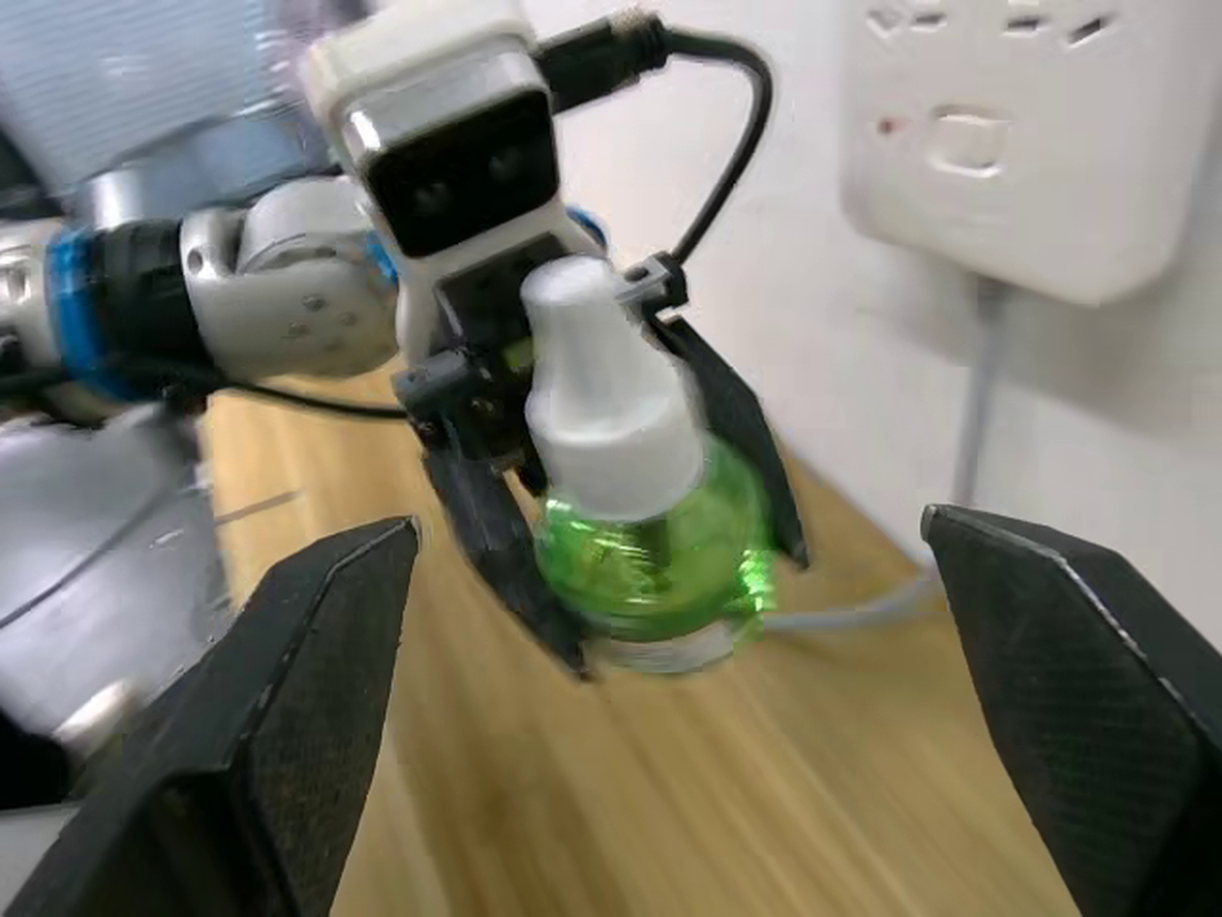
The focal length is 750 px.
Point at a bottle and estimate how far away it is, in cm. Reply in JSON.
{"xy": [652, 539], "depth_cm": 13.9}
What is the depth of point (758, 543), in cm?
14.8
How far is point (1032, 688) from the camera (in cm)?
7.8
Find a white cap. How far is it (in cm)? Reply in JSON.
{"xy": [613, 411], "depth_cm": 12.7}
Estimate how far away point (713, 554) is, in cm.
14.2
